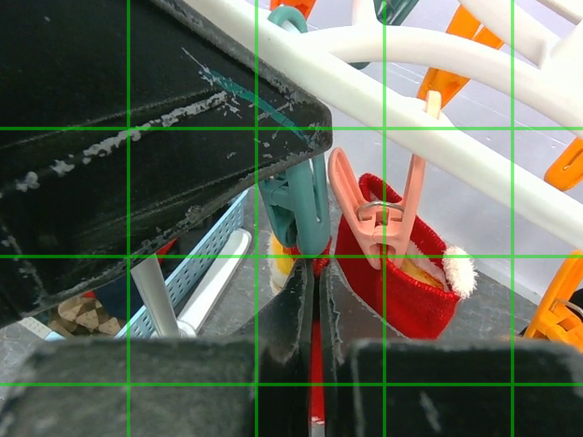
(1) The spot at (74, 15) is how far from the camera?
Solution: 3 inches
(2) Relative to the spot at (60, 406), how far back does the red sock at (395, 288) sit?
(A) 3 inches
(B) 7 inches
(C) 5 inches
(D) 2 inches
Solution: C
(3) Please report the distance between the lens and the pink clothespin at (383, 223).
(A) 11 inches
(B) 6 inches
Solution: B
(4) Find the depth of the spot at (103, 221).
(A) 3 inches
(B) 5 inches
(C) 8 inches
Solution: A
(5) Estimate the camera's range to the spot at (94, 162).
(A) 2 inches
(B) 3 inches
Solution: B
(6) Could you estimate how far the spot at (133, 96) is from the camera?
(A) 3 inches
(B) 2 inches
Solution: A
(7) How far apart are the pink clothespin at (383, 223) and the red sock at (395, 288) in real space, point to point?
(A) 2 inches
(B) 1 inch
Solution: B
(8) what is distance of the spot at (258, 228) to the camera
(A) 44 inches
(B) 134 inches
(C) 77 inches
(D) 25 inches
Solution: D
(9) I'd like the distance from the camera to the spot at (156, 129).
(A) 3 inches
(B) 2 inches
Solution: A
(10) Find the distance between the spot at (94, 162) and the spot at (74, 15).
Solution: 1 inch
